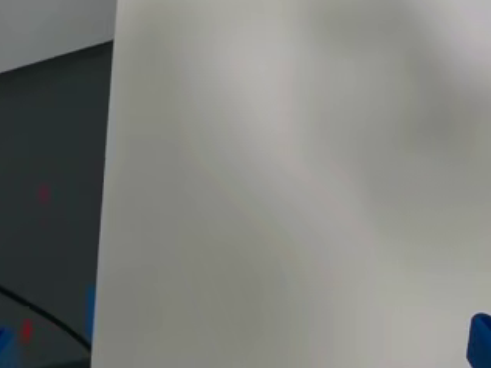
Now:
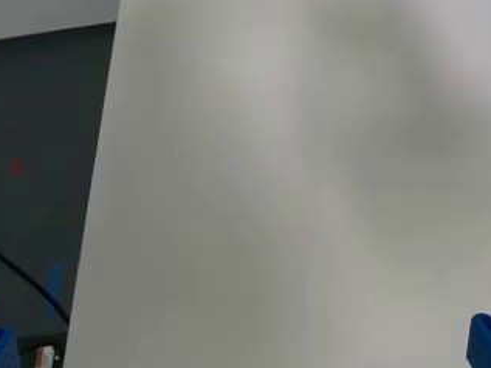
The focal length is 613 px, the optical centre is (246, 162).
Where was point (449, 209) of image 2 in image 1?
[465, 200]
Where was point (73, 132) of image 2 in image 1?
[93, 152]
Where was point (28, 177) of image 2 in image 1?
[54, 202]
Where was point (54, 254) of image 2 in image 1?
[88, 276]
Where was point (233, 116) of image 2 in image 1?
[236, 128]
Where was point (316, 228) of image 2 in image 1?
[330, 235]
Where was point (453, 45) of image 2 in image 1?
[453, 27]
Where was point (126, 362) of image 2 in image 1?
out of view
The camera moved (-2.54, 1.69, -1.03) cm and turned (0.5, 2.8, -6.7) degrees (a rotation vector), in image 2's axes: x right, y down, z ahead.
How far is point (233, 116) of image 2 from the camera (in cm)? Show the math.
In image 1: (236, 128)
Lens distortion: small
Corrected for the turn = (236, 128) rotated by (-0.5, -2.8, 6.7) degrees = (210, 131)
Disparity in x = 210 - 233 = -23 px
Pixels from centre = 210 - 246 = -36 px
Depth = (focal length × move right - pixels from centre × move ahead) / disparity = (613 × (-2.54) - (-36) × (-1.03)) / (-23) = (-1557.02 - 37.08) / (-23) = -1594.1 / (-23) = 69.3 cm
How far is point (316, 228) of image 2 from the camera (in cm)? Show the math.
In image 1: (330, 235)
Lens distortion: small
Corrected for the turn = (330, 235) rotated by (-0.5, -2.8, 6.7) degrees = (290, 248)
Disparity in x = 290 - 316 = -26 px
Pixels from centre = 290 - 246 = 44 px
Depth = (focal length × move right - pixels from centre × move ahead) / disparity = (613 × (-2.54) - 44 × (-1.03)) / (-26) = (-1557.02 - (-45.32)) / (-26) = -1511.7 / (-26) = 58.1 cm
